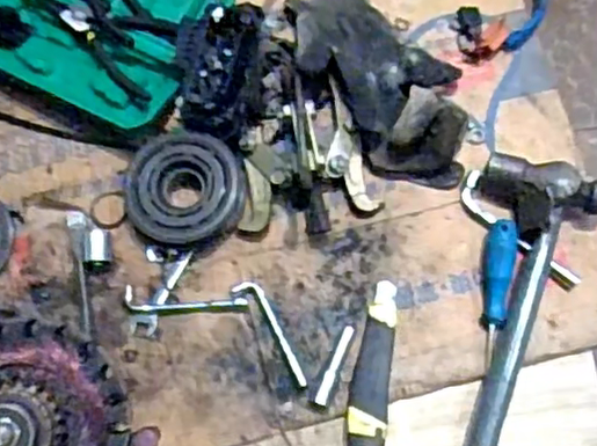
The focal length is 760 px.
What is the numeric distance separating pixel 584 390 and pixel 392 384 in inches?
7.24

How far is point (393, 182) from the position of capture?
2.481ft

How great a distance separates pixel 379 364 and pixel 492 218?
0.18 meters

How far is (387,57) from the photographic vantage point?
0.77 metres

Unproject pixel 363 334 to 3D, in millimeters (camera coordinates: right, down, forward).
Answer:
(61, 105, 707)

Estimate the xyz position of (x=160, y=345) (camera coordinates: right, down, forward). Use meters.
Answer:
(-0.131, 0.117, 0.723)

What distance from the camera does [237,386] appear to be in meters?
0.71

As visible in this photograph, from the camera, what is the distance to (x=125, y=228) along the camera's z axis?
758 mm

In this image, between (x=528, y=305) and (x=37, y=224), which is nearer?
(x=528, y=305)

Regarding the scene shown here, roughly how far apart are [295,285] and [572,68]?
1.232 feet

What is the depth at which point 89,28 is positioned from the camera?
31.22 inches

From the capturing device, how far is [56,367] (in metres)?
0.29

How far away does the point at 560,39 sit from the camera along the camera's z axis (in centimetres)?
81.1

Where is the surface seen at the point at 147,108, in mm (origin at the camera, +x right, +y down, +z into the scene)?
(-149, -113, 762)

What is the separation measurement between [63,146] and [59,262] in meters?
0.13

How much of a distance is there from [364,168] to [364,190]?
31 mm

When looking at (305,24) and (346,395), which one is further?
(305,24)

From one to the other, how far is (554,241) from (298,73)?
0.933ft

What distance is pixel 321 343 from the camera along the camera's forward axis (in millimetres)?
709

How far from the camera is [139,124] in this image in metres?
0.76
